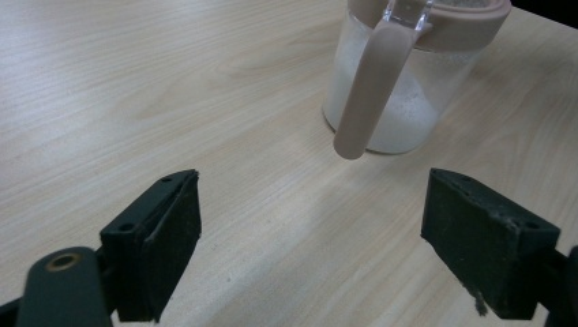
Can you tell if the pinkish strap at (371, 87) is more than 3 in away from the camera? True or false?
true
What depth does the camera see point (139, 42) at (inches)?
10.0 in
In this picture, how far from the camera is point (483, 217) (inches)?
2.8 in
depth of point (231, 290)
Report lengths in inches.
5.2 in
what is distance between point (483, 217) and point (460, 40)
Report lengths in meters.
0.100 m
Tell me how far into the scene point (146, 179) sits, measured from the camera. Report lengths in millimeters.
164 mm
